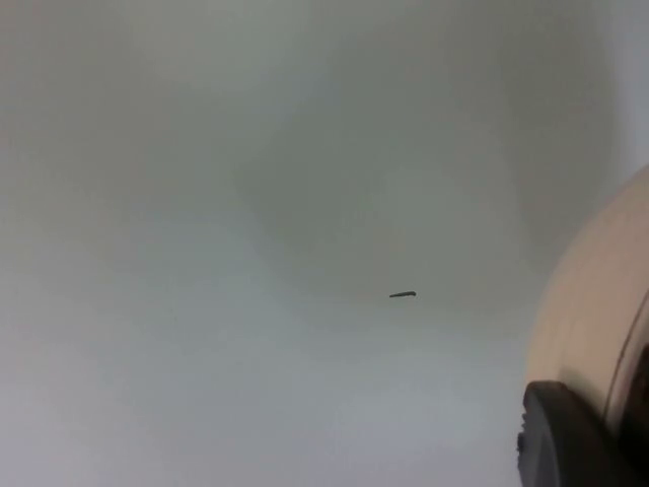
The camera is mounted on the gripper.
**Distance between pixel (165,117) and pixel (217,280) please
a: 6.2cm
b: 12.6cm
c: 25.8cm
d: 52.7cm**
a: 6.2cm

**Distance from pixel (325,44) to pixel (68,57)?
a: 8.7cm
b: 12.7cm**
a: 8.7cm

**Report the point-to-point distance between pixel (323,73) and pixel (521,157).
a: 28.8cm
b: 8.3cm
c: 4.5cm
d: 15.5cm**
b: 8.3cm

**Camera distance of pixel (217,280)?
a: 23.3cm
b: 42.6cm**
a: 23.3cm

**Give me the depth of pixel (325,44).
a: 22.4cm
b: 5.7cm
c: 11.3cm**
a: 22.4cm

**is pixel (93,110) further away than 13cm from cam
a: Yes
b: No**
a: Yes

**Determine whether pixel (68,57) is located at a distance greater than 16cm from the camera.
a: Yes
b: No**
a: Yes

